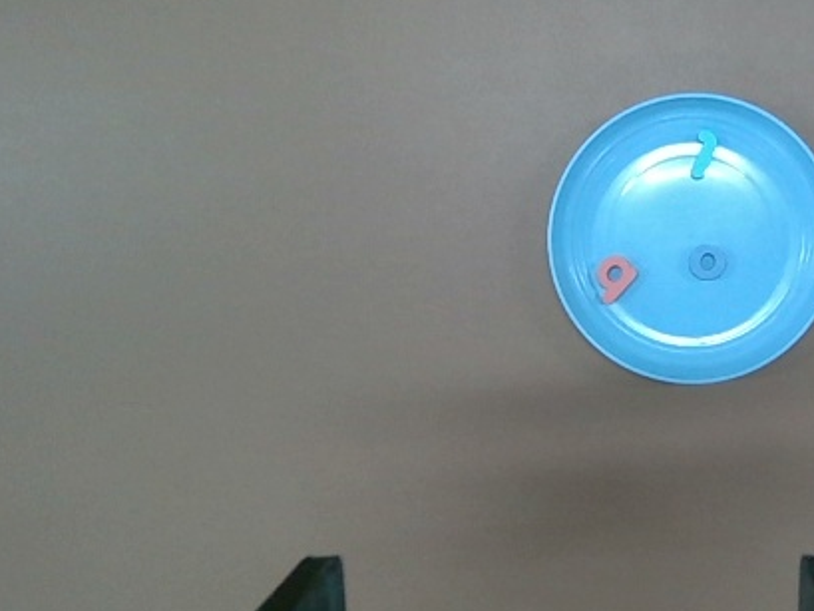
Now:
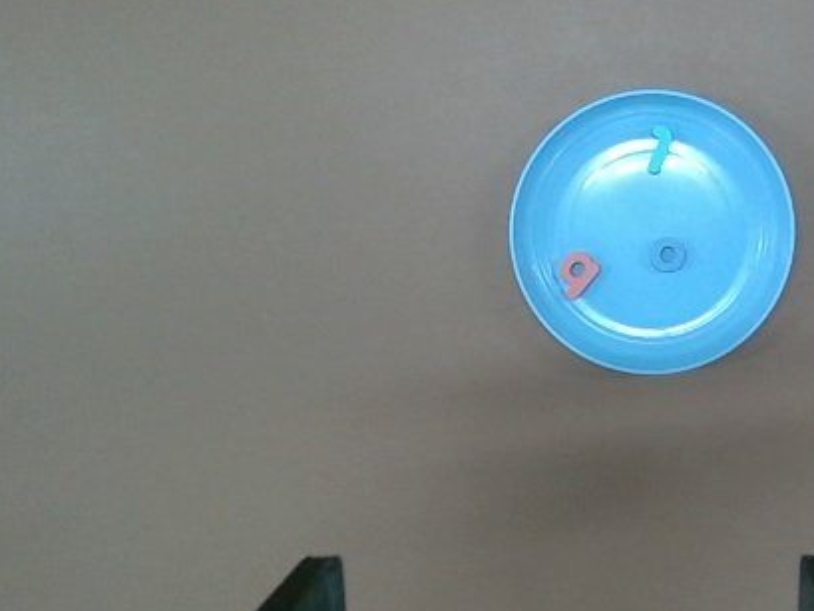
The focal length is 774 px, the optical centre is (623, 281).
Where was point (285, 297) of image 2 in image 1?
[313, 291]
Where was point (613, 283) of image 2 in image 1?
[651, 289]
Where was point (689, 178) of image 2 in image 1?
[732, 184]
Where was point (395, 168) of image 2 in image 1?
[432, 163]
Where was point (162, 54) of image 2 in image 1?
[200, 39]
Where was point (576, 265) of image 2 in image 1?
[613, 269]
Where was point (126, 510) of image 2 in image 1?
[137, 505]
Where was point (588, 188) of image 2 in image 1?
[628, 191]
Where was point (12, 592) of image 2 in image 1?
[15, 585]
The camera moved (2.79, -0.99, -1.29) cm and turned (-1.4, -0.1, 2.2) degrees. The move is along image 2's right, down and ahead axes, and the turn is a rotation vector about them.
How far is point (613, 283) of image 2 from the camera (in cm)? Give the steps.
In image 1: (651, 289)
Lens distortion: small
Without the rotation = (651, 289) rotated by (1.4, 0.1, -2.2) degrees = (652, 269)
Shift in x = 652 - 613 = 39 px
Pixels from centre = 652 - 623 = 29 px
Depth = (focal length * move right - pixels from centre * move ahead) / shift = (774 * 2.79 - 29 * (-1.29)) / 39 = (2159.46 - (-37.41)) / 39 = 2196.87 / 39 = 56.3 cm
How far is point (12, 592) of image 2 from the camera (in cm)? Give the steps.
In image 1: (15, 585)
Lens distortion: small
Without the rotation = (15, 585) rotated by (1.4, 0.1, -2.2) degrees = (35, 586)
Shift in x = 35 - 12 = 23 px
Pixels from centre = 35 - 623 = -588 px
Depth = (focal length * move right - pixels from centre * move ahead) / shift = (774 * 2.79 - (-588) * (-1.29)) / 23 = (2159.46 - 758.52) / 23 = 1400.94 / 23 = 60.9 cm
